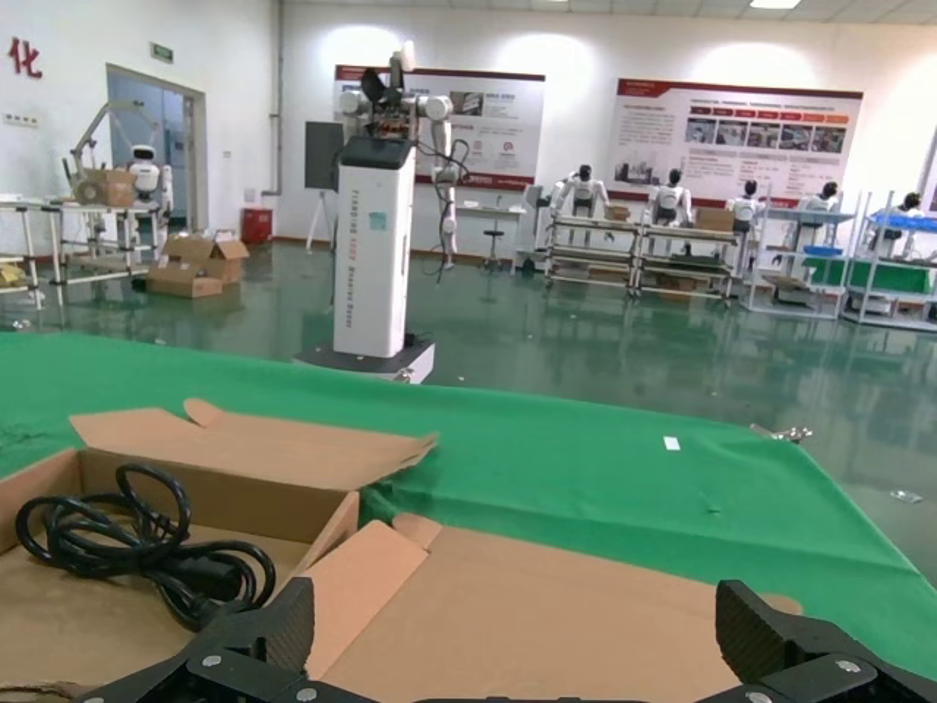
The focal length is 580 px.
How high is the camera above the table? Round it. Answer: It's 28 cm up.
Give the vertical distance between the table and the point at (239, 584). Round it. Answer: Its height is 3 cm.
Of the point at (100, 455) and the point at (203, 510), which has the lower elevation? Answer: It's the point at (203, 510).
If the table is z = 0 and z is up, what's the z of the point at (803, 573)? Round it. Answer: Its height is 0 cm.
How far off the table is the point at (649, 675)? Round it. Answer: It's 2 cm up.
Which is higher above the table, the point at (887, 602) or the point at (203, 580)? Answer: The point at (203, 580) is higher.
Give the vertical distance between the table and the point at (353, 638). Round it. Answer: It's 3 cm up.
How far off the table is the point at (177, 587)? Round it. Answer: Its height is 3 cm.
